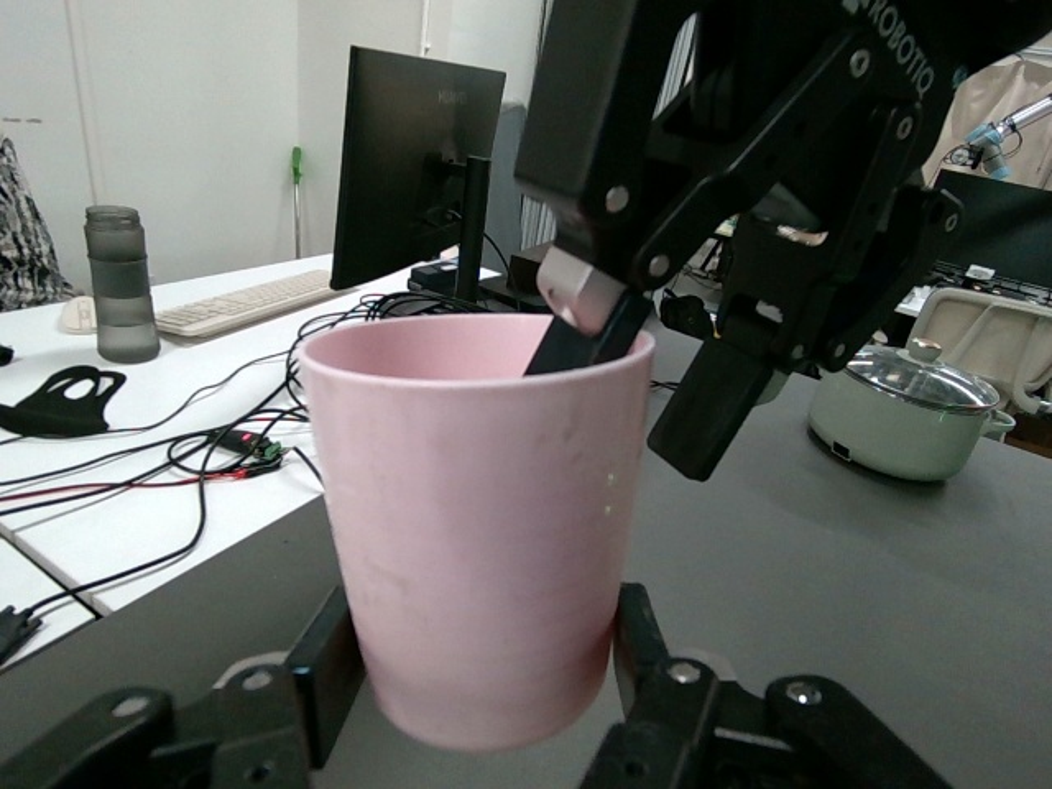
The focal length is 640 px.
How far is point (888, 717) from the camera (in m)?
0.565
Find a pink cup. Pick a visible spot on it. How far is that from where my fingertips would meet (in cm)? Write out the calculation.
Where the fingertips would meet: at (491, 641), depth ~ 16.4 cm
Pink cup: at (480, 480), depth ~ 9.7 cm
Ahead = object depth - fingertip depth = 9.7 - 16.4 = -6.7 cm
Right of the fingertips ~ 0.3 cm
Down from the fingertips ~ -5.0 cm
Total distance = sqrt(ahead**2 + right**2 + down**2) = sqrt((-6.7)**2 + 0.3**2 + (-5.0)**2) = 8.4 cm
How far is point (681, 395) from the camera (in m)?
0.235
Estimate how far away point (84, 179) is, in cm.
193.0
